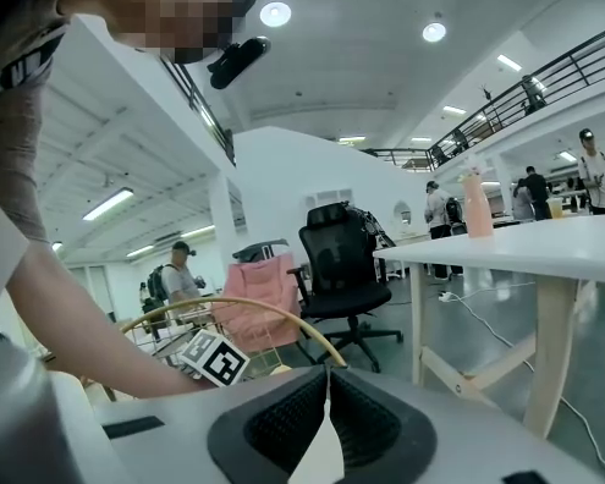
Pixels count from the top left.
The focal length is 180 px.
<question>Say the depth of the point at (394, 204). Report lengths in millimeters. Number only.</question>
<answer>3560</answer>
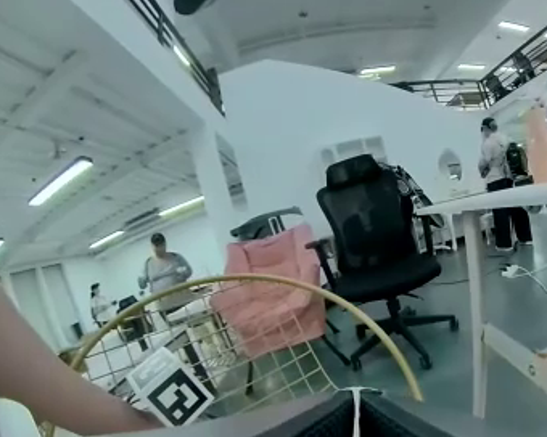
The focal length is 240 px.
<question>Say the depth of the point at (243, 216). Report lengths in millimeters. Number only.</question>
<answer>5267</answer>
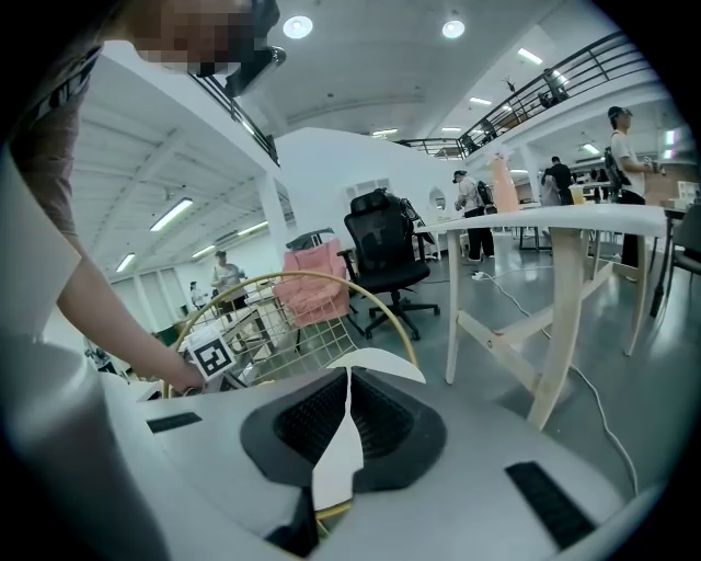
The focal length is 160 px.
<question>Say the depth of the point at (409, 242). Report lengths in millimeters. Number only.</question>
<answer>1488</answer>
